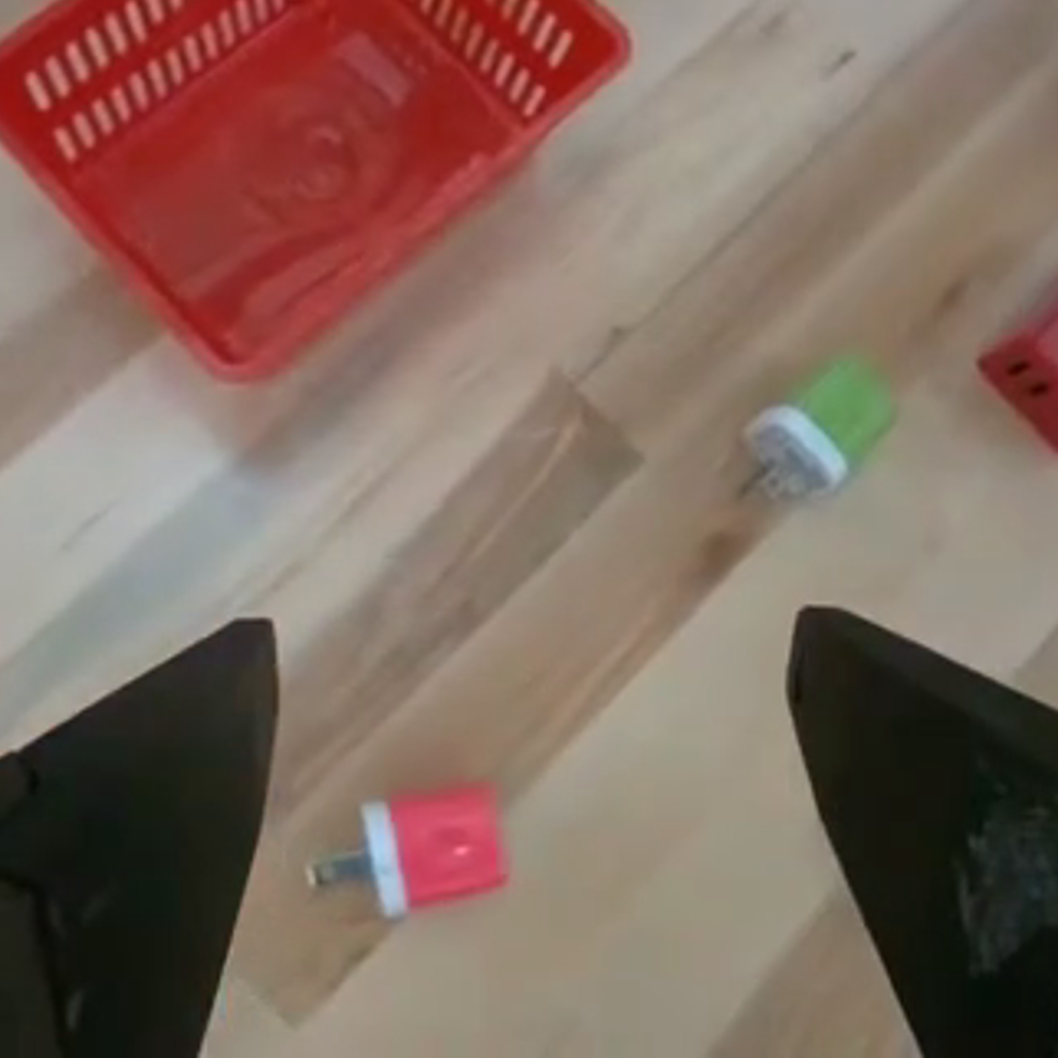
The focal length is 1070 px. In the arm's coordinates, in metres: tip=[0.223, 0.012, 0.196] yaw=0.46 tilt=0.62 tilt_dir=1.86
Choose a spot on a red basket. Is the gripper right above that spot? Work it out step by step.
Red basket: pixel (264, 103)
Where the gripper would land: (398, 726)
Gap right in the image ≈ -0.048 m
Gap up in the image ≈ 0.197 m
Image right, in the arm's axes = (cos(yaw), sin(yaw)) = (cos(0.46), sin(0.46)) = (0.896, 0.444)
Image up, in the arm's axes = (-sin(yaw), cos(yaw)) = (-0.444, 0.896)
Move = gap right × image right + gap up × image up = -0.048 × (0.896, 0.444) + 0.197 × (-0.444, 0.896) = (-0.130, 0.155) m
New position = tip + move = (0.223, 0.012) + (-0.130, 0.155) = (0.093, 0.167) m
Distance to move = √((-0.130)² + 0.155²) = 0.202 m
Lined up (within 0.02 m)? 0.202 ≥ 0.02, so no
